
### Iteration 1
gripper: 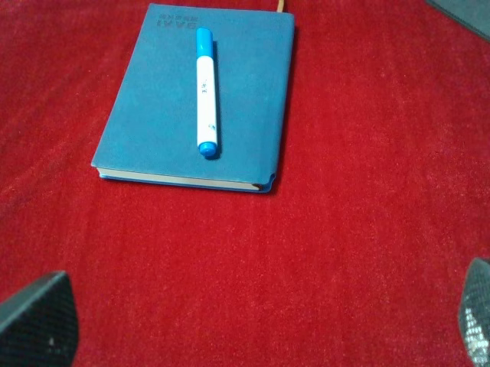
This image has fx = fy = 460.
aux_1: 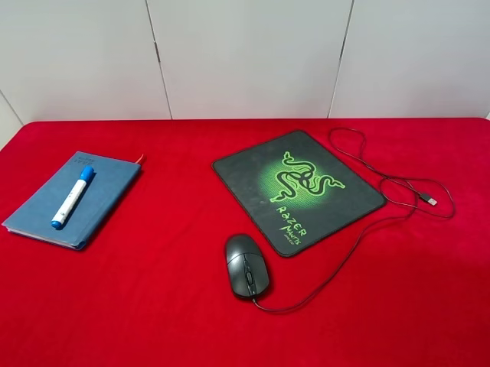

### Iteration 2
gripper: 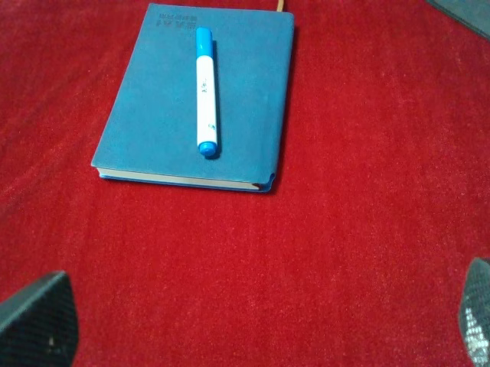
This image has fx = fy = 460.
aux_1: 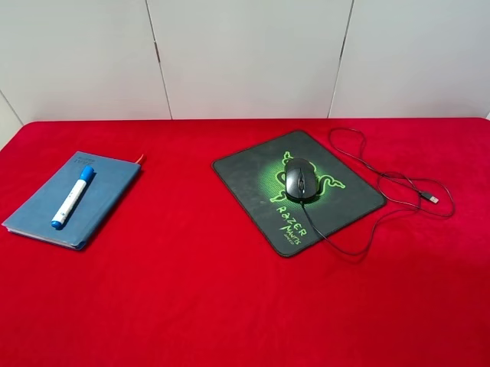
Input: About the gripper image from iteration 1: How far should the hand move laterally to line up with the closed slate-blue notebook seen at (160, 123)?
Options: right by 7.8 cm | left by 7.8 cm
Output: left by 7.8 cm
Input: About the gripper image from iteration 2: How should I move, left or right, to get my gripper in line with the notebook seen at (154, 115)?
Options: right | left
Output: left
